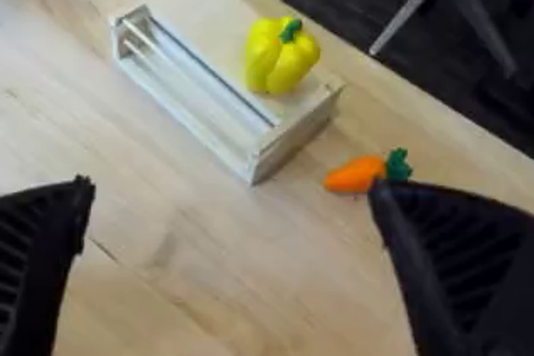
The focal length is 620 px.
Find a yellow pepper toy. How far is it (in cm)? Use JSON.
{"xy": [280, 48], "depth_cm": 47.6}
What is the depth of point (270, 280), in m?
0.498
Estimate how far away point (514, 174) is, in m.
0.571
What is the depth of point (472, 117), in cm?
164.7
